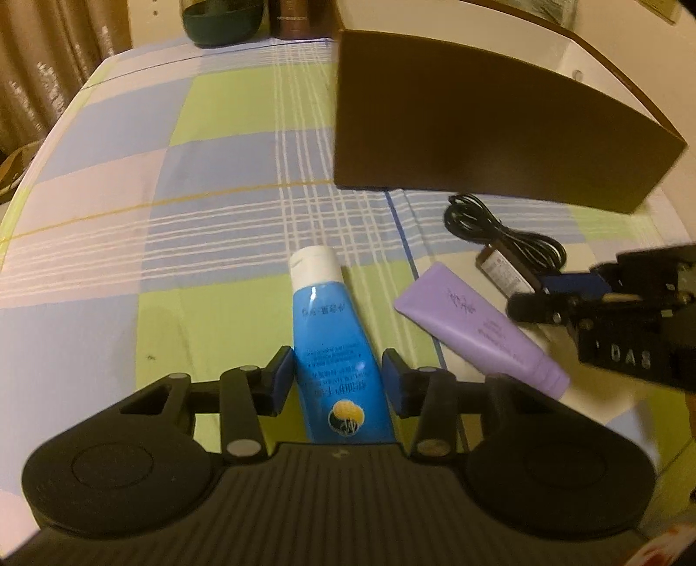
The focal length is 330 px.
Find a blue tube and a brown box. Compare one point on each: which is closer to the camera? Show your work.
Blue tube: pixel (342, 394), depth ≈ 13.7 cm
Brown box: pixel (455, 95), depth ≈ 16.1 cm
Depths: 13.7 < 16.1
Closer to the camera: blue tube
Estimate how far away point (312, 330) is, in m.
0.151
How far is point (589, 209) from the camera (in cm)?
24.9
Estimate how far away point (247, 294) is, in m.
0.188
